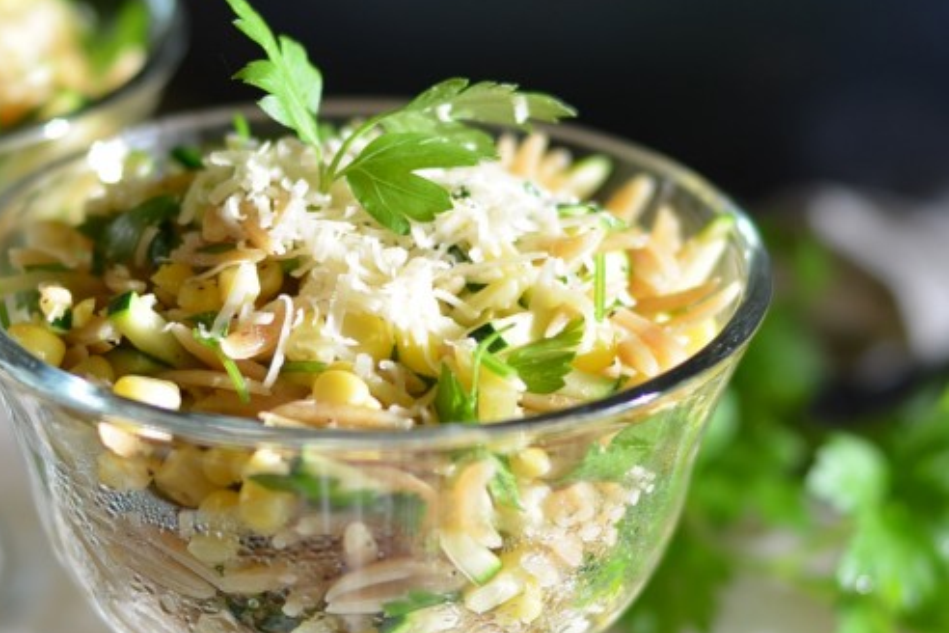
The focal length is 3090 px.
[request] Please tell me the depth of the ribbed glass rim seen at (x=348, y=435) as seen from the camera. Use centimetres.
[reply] Close to 35.6cm.
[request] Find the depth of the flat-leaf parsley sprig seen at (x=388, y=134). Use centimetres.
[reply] The camera is 39.0cm from the flat-leaf parsley sprig seen at (x=388, y=134).
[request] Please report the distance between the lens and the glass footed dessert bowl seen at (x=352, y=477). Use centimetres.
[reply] The depth is 35.9cm.
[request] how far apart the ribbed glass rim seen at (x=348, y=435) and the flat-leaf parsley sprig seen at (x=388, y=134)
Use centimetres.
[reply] 5.0cm
